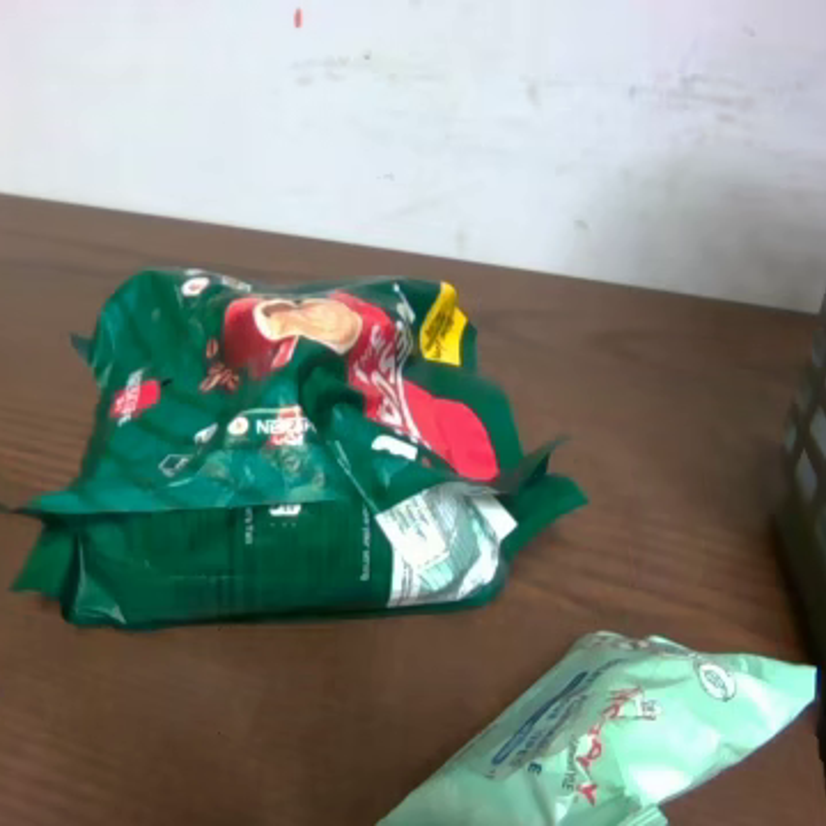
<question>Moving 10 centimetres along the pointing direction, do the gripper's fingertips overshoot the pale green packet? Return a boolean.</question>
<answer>true</answer>
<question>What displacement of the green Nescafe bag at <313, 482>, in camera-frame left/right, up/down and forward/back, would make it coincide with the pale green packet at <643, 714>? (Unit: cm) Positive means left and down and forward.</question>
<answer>-9.8, +6.2, -6.1</answer>
